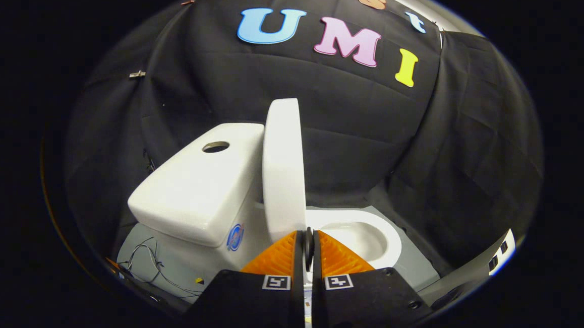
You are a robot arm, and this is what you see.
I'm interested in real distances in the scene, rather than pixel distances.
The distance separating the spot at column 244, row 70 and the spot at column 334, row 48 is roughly 439 mm.
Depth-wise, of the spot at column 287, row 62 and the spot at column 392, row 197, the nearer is the spot at column 287, row 62.
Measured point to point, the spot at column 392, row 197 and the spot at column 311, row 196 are 617 mm apart.
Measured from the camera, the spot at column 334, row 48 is 581 mm away.
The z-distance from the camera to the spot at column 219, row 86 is 619 mm.
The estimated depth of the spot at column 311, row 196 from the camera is 1044 mm.
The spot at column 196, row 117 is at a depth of 685 mm.
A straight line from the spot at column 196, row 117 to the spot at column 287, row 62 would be 518 mm long.
